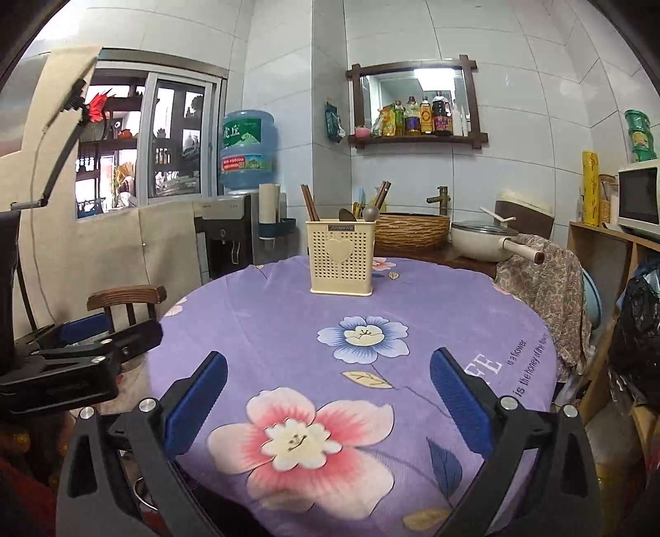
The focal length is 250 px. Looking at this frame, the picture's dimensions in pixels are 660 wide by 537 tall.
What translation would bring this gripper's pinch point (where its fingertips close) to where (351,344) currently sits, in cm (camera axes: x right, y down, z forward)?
(3.0, 5.5, 21.9)

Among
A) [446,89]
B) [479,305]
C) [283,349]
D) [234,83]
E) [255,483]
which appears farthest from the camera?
[234,83]

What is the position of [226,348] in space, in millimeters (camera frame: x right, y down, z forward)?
(-146, 99, 331)

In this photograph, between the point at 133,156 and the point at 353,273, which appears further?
the point at 133,156

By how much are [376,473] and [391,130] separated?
4.520 ft

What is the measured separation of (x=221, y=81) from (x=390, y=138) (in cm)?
100.8

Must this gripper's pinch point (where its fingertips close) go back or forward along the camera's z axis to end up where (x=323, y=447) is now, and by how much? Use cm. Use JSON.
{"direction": "forward", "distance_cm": 5.0}

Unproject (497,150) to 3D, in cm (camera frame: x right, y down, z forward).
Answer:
(86.2, -65.8, 96.1)

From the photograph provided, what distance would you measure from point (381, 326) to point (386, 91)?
1398 mm

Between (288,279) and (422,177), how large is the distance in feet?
3.244

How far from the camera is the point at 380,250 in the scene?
1.011m

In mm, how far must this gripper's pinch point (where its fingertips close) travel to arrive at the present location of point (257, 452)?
134

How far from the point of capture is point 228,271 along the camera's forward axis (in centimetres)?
115.7

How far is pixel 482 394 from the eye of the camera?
7.4 centimetres

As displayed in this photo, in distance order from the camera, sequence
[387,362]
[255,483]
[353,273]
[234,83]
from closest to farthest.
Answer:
[255,483] → [387,362] → [353,273] → [234,83]

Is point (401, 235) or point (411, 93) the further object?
point (411, 93)

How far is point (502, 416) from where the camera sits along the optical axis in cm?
6.1

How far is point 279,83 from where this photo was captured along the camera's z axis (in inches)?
40.16

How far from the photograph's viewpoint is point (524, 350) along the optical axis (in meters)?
0.275

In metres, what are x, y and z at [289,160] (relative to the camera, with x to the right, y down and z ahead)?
(-0.192, -0.574, 1.122)

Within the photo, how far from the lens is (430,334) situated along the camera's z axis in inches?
13.84

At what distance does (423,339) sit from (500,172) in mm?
1166

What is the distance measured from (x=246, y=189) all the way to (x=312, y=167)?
31.8cm

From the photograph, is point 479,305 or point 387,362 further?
point 479,305

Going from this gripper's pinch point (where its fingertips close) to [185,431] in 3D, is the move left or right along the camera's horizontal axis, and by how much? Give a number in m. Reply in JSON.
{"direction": "left", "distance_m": 0.053}

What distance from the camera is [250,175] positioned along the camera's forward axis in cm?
103.1

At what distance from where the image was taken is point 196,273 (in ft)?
3.796
